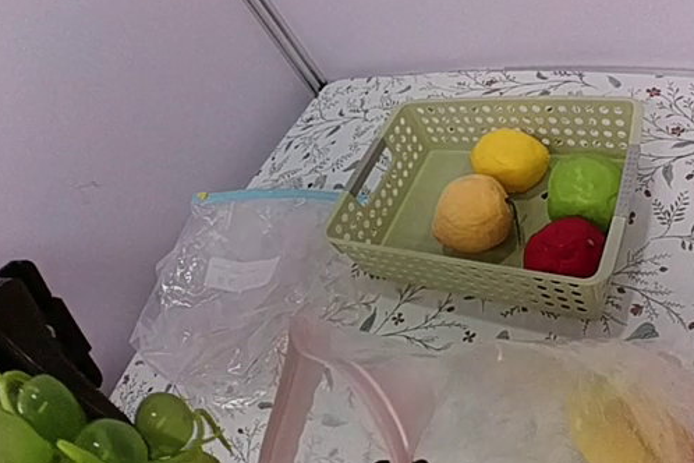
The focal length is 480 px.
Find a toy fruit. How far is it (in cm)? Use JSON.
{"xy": [512, 156], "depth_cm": 46.9}
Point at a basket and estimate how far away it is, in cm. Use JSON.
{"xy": [382, 216], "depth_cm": 55.3}
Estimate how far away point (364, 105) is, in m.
0.774
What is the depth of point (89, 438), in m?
0.076
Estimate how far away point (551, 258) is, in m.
0.362
